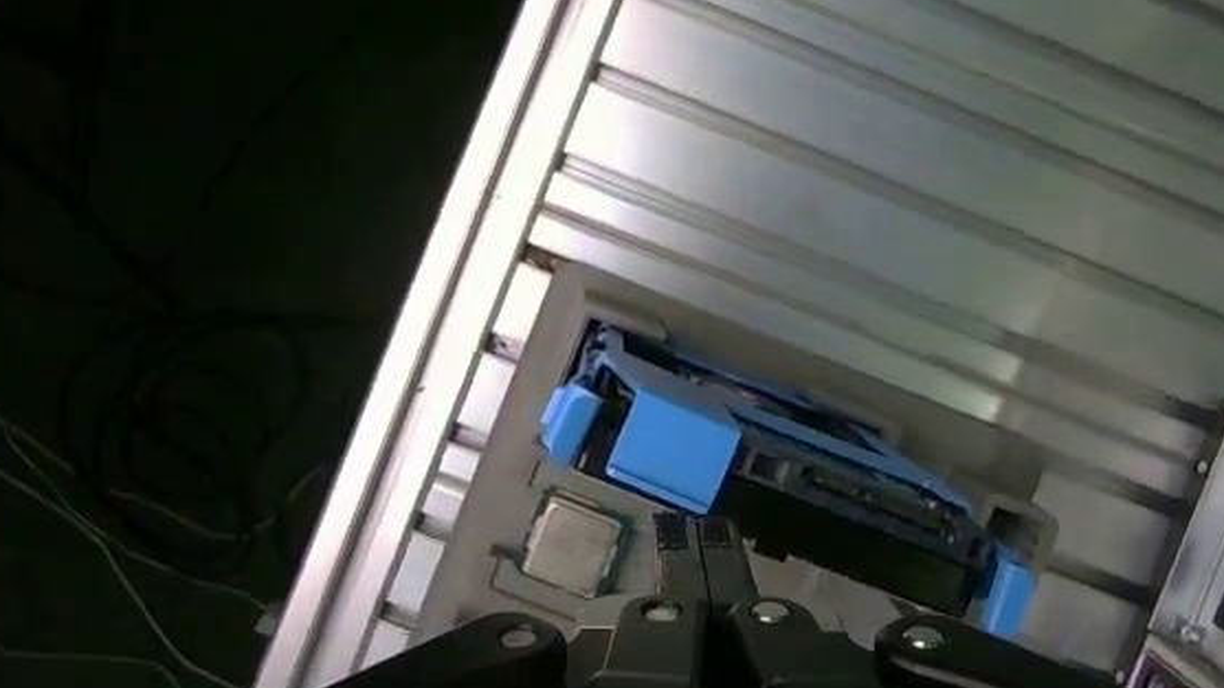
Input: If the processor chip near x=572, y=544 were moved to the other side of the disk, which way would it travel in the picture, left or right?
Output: Right
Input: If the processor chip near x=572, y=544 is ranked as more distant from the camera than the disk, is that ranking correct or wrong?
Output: Correct
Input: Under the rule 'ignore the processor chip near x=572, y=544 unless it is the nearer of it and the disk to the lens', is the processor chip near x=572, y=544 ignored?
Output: Yes
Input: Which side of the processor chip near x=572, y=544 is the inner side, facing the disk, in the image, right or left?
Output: Right
